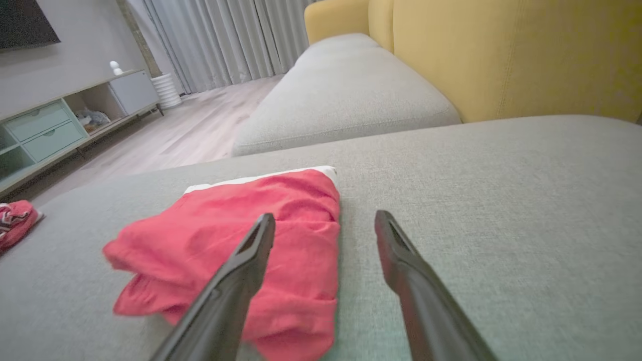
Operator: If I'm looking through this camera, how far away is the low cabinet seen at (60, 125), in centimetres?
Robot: Looks like 174.0 centimetres.
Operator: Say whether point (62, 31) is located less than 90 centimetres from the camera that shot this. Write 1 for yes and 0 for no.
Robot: 0
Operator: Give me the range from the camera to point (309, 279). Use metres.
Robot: Around 0.154 metres.
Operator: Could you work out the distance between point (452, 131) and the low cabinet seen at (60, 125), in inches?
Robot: Roughly 101.4 inches in a straight line.
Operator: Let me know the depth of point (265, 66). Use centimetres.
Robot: 344.7 centimetres, roughly.
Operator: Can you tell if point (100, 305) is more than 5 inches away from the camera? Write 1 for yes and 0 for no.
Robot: 1
